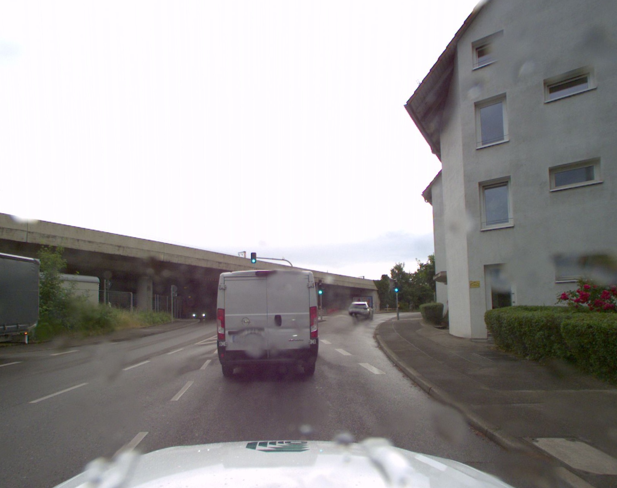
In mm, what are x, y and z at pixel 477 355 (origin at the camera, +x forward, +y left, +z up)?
(9283, -4070, -2723)

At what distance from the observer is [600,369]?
639 centimetres

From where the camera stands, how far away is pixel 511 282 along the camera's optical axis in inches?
493

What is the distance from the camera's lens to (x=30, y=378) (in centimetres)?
729

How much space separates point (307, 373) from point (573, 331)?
4709 millimetres

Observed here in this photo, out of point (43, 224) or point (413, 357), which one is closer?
point (413, 357)

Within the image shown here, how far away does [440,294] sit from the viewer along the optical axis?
2692cm

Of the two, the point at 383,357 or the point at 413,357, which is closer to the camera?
the point at 413,357

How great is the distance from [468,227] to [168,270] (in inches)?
1236

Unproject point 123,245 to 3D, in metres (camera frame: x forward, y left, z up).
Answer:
(30.96, 15.97, -0.17)

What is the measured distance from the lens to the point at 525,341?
8.67 m

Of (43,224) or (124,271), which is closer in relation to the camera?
(43,224)

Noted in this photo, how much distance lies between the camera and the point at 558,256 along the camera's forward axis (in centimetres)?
1189

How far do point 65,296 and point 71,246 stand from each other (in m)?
12.9

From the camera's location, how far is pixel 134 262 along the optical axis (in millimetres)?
34281

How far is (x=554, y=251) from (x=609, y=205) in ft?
5.57

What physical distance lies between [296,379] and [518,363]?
4703 millimetres

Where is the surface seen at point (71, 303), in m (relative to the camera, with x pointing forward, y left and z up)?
(16.97, 11.62, -2.82)

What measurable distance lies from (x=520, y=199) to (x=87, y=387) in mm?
13016

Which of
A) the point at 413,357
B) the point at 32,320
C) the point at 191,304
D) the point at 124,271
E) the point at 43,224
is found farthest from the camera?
the point at 191,304

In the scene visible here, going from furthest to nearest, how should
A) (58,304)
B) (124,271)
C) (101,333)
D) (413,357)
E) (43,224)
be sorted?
(124,271), (43,224), (101,333), (58,304), (413,357)

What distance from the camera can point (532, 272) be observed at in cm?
1217

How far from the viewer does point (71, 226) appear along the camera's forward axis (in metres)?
27.7
